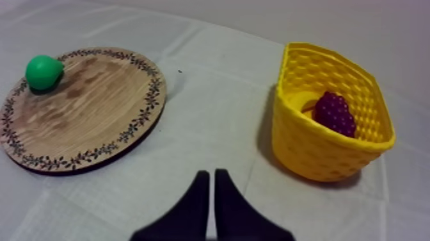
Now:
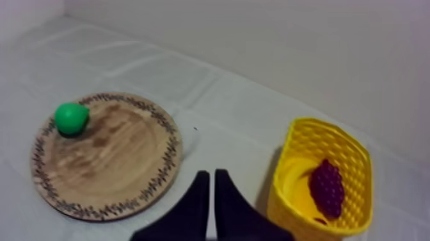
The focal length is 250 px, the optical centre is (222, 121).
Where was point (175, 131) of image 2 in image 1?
[157, 73]
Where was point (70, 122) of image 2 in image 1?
[41, 73]
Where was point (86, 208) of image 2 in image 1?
[56, 159]
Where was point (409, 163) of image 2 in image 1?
[412, 105]
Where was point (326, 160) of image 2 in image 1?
[327, 92]
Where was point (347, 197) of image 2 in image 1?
[359, 126]
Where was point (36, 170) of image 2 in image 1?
[4, 130]
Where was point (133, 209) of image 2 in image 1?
[110, 153]
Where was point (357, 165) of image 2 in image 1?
[362, 93]
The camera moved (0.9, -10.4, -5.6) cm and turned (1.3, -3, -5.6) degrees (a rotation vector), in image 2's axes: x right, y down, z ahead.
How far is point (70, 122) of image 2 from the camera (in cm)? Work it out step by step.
Match in image 1: (41, 73)
Lens distortion: too large to triangulate
Depth by eye ≈ 41.0 cm
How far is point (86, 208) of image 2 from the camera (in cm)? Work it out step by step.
Match in image 1: (56, 159)
Lens distortion: too large to triangulate
Depth by eye ≈ 34.1 cm
